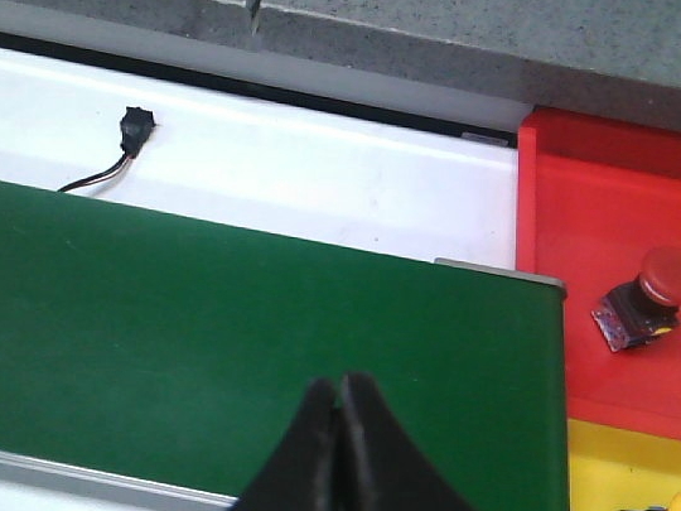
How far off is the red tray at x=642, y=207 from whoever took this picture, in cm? approximately 49.6 centimetres
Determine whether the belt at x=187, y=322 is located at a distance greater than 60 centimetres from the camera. no
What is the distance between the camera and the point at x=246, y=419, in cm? approximately 30.6 centimetres
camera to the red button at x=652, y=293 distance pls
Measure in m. approximately 0.370 metres
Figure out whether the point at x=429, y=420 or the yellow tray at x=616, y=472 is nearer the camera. the point at x=429, y=420
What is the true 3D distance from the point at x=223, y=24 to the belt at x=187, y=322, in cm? approximately 23.9 centimetres
